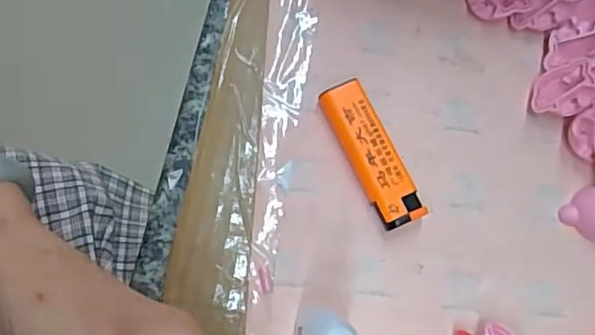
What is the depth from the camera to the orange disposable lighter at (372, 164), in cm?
30.9
